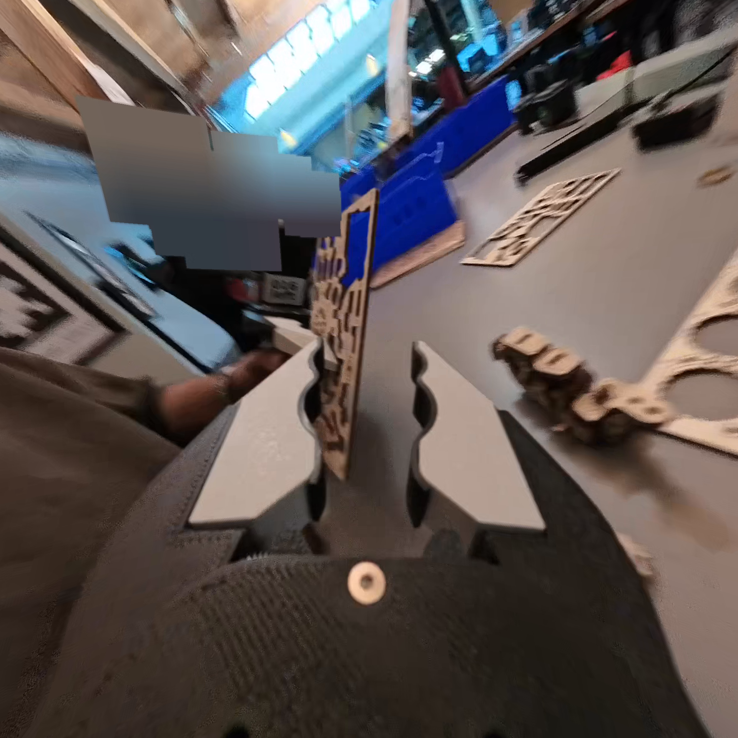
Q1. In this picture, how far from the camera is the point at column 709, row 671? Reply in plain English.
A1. The point at column 709, row 671 is at a depth of 100 millimetres.

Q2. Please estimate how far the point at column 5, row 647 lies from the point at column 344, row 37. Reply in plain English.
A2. The straight-line distance between the point at column 5, row 647 and the point at column 344, row 37 is 6901 millimetres.

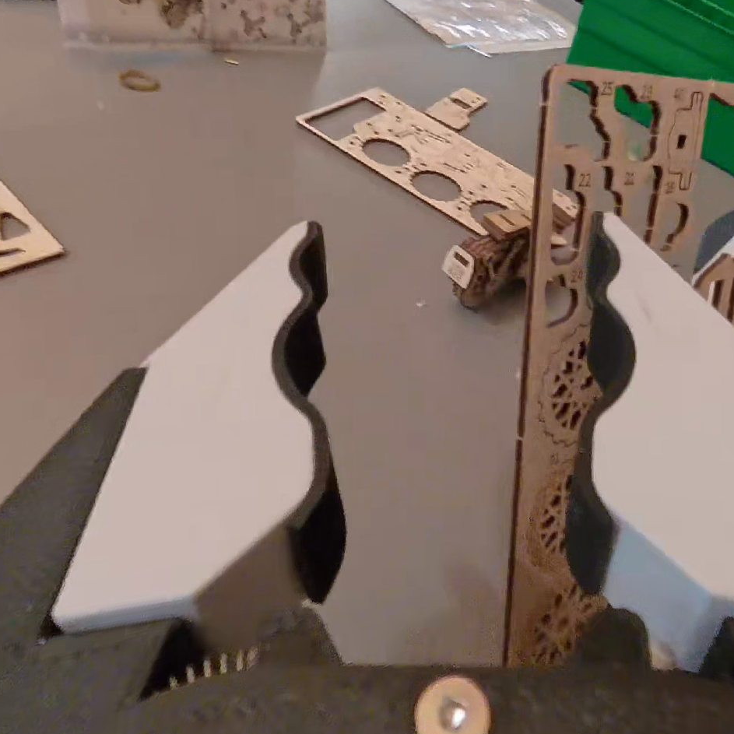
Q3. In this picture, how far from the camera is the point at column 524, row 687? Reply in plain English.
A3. The point at column 524, row 687 is at a depth of 54 millimetres.

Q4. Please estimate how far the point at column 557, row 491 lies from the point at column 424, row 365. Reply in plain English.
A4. The straight-line distance between the point at column 557, row 491 and the point at column 424, row 365 is 135 millimetres.

